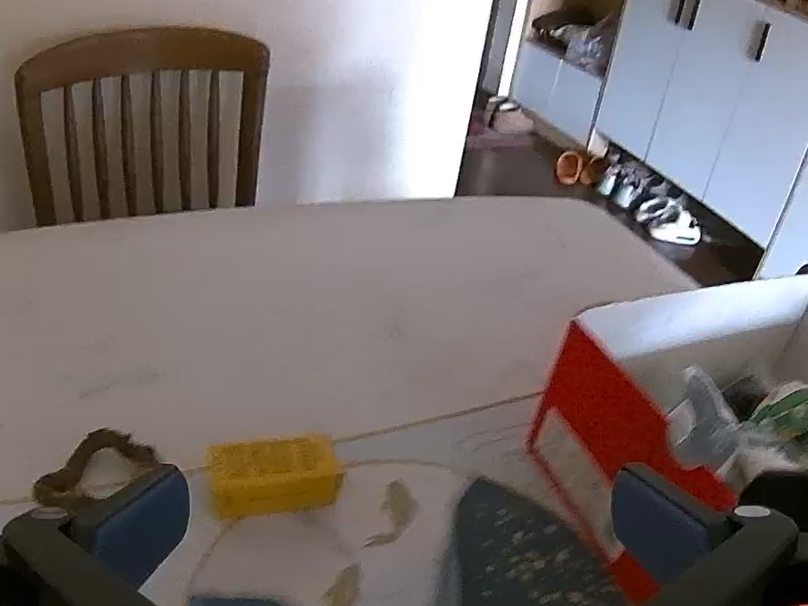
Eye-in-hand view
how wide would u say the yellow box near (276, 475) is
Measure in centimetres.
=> 4.1
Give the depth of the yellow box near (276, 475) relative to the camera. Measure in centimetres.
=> 35.6
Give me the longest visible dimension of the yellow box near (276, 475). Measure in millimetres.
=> 74
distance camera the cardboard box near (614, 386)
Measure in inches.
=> 14.0
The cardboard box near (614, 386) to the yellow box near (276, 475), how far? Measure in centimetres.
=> 19.2
